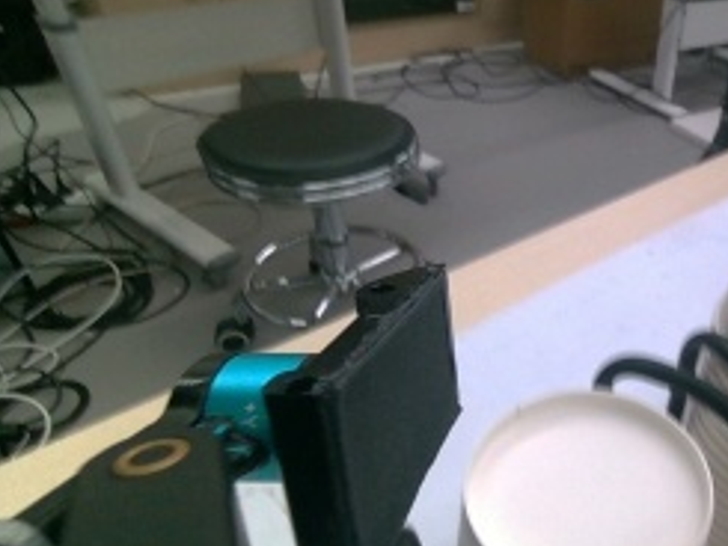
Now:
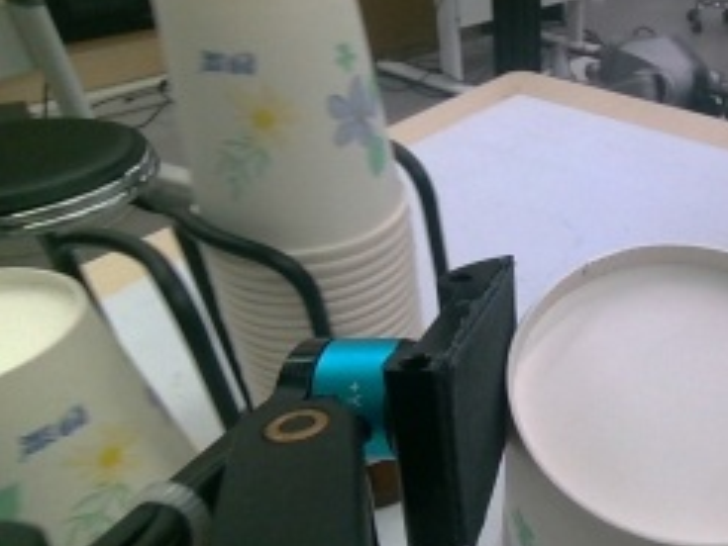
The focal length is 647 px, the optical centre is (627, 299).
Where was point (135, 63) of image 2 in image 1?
[385, 47]
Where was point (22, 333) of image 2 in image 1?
[662, 523]
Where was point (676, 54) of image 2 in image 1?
out of view
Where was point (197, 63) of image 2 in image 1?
out of view
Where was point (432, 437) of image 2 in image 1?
on the gripper
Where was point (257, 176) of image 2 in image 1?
out of view
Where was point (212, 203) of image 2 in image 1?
out of view
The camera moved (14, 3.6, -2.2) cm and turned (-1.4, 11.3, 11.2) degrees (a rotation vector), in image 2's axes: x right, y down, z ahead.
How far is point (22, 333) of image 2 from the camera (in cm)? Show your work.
In image 1: (662, 523)
Lens distortion: small
Corrected for the turn = (662, 523) rotated by (1.4, -11.3, -11.2) degrees = (576, 507)
Parallax in x = 576 - 22 = 554 px
Pixels from centre = 576 - 627 = -51 px
Depth = (focal length * move right - pixels from centre * move ahead) / parallax = (647 * 14 - (-51) * (-2.2)) / 554 = (9058 - 112.2) / 554 = 8945.8 / 554 = 16.1 cm
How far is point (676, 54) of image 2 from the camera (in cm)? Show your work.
In image 1: out of view, so can't triangulate
Estimated depth ~ 203.6 cm
